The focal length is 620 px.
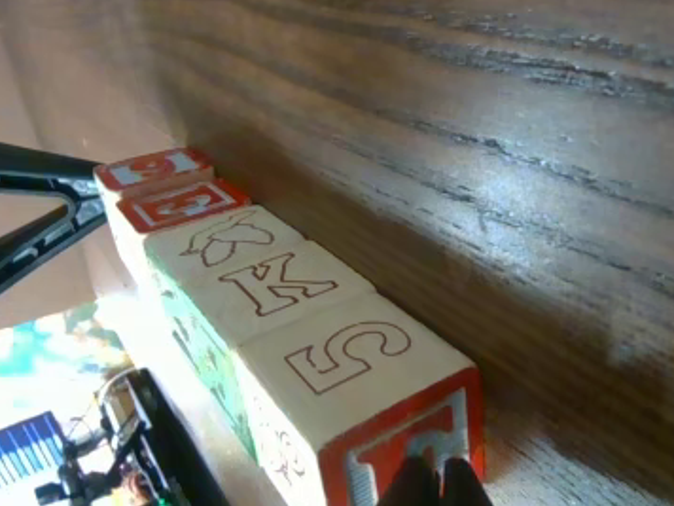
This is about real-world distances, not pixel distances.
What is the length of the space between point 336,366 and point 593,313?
44mm

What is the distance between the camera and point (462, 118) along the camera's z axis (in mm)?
81

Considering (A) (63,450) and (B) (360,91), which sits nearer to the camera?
(B) (360,91)

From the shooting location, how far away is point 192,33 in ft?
0.56

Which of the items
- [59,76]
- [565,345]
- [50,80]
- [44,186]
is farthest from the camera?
[50,80]

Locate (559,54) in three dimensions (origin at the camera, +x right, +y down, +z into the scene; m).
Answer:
(0.024, -0.021, 0.063)

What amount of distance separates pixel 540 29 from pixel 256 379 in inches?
2.61

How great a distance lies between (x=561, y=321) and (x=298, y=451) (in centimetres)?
4.2

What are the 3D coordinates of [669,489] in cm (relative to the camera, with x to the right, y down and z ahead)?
(4.0, 2.8, 6.7)

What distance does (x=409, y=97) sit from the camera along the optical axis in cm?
9.1

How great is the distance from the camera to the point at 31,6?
1.565 feet

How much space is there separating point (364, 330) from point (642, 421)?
0.166ft

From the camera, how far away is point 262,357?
0.344 feet

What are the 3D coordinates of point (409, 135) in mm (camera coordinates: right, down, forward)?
(12, -18, 94)

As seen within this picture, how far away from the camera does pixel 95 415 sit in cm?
270.6

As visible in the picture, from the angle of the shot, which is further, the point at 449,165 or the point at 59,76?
the point at 59,76

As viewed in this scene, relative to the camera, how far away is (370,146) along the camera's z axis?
0.11 meters

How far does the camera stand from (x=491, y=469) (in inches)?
4.05

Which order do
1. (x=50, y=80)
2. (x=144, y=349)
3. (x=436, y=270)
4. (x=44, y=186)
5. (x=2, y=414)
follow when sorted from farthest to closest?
(x=2, y=414) → (x=144, y=349) → (x=50, y=80) → (x=44, y=186) → (x=436, y=270)

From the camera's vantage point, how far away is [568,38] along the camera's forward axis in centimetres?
6.2

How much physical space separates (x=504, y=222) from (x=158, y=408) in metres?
0.56

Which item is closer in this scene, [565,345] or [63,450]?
[565,345]

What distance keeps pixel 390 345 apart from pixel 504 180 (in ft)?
0.12
